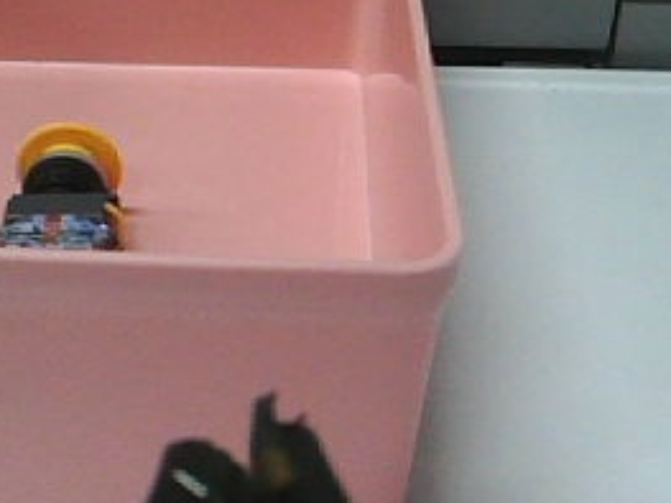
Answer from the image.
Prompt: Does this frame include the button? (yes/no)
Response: yes

